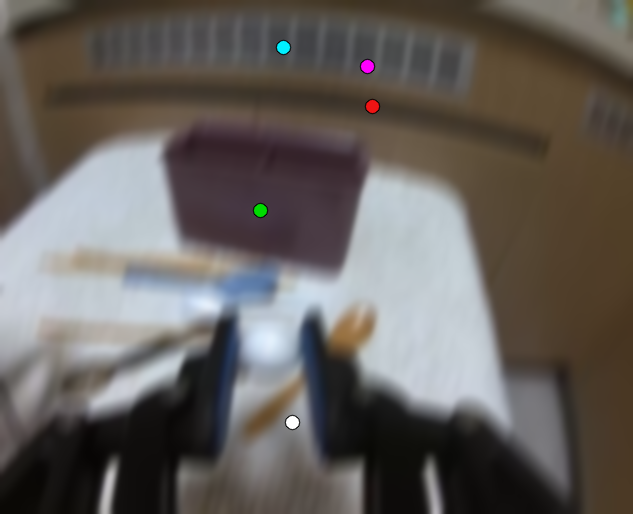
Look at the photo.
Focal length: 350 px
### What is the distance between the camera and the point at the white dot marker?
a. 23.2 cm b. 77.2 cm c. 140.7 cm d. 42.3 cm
a. 23.2 cm

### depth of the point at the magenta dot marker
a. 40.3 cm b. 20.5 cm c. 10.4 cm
a. 40.3 cm

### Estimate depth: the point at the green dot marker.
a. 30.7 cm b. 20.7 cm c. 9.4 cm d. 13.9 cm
a. 30.7 cm

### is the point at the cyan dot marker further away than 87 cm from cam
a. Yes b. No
b. No

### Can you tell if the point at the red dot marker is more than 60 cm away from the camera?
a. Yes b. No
b. No

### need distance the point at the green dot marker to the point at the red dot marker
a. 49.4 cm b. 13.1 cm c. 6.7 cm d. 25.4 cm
d. 25.4 cm

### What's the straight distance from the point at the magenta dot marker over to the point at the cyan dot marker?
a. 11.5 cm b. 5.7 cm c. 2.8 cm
a. 11.5 cm

